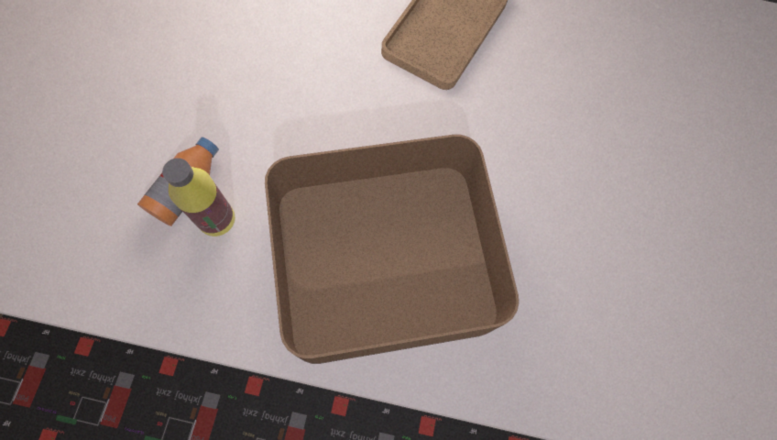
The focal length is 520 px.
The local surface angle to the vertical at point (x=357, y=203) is 90°.
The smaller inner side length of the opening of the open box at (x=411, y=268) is 24.5 cm.
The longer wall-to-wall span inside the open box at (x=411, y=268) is 27.4 cm.
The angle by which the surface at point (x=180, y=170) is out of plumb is 90°.
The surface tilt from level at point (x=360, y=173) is 90°.
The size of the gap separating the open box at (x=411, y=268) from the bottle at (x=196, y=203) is 5.9 cm.
